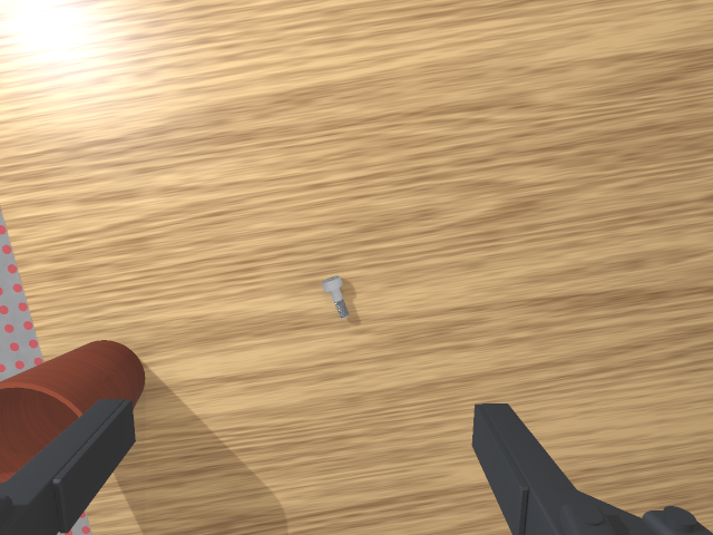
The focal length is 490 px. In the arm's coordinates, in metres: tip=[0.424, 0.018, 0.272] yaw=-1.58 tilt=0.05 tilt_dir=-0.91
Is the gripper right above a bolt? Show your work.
Bolt: pixel (335, 293)
Where the gripper would land: (315, 260)
Gap right in the picture ≈ 0.016 m
Gap up in the picture ≈ -0.024 m
Picture right, in the arm's axes = (cos(yaw), sin(yaw)) = (cos(-1.58), sin(-1.58)) = (-0.009, -1.000)
Picture up, in the arm's axes = (-sin(yaw), cos(yaw)) = (1.000, -0.009)
Move = gap right × picture right + gap up × picture up = 0.016 × (-0.009, -1.000) + (-0.024) × (1.000, -0.009) = (-0.024, -0.016) m
Target = tip + move = (0.424, 0.018) + (-0.024, -0.016) = (0.400, 0.002) m
Length of the move = √((-0.024)² + (-0.016)²) = 0.029 m
Lined up (within 0.02 m)? 0.029 ≥ 0.02, so no
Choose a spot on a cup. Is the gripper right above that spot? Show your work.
Cup: pixel (35, 417)
Where the gripper would land: (315, 260)
Gap right in the picture ≈ -0.199 m
Gap up in the picture ≈ -0.105 m
Picture right, in the arm's axes = (cos(yaw), sin(yaw)) = (cos(-1.58), sin(-1.58)) = (-0.009, -1.000)
Picture up, in the arm's axes = (-sin(yaw), cos(yaw)) = (1.000, -0.009)
Move = gap right × picture right + gap up × picture up = -0.199 × (-0.009, -1.000) + (-0.105) × (1.000, -0.009) = (-0.103, 0.200) m
Target = tip + move = (0.424, 0.018) + (-0.103, 0.200) = (0.321, 0.218) m
Length of the move = √((-0.103)² + 0.200²) = 0.225 m
Lined up (within 0.02 m)? 0.225 ≥ 0.02, so no
